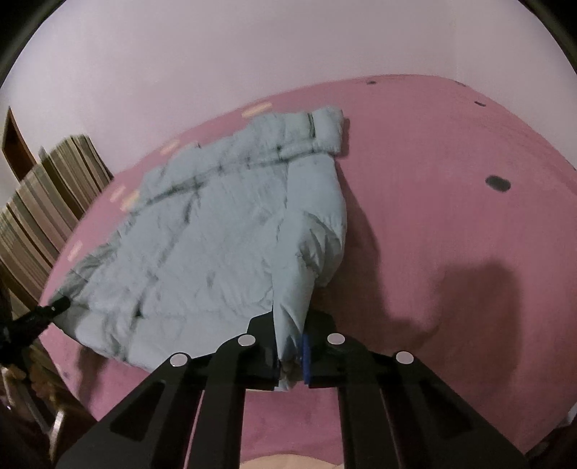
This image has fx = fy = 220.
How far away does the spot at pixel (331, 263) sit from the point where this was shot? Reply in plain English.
The camera sees the spot at pixel (331, 263) at a depth of 157 mm.
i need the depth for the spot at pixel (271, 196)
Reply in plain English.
The spot at pixel (271, 196) appears at a camera distance of 256 mm.
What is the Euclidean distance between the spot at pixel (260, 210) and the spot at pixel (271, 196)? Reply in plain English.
The segment joining the spot at pixel (260, 210) and the spot at pixel (271, 196) has a length of 25 mm.
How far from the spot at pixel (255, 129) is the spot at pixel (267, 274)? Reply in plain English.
Measured in 3D, the distance from the spot at pixel (267, 274) to the spot at pixel (255, 129) is 387 mm.
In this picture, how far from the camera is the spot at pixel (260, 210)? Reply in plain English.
The camera's distance to the spot at pixel (260, 210) comes out to 243 mm.
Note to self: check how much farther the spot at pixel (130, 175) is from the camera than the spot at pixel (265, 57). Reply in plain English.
Compared with the spot at pixel (265, 57), the spot at pixel (130, 175) is farther from the lens by 182 mm.
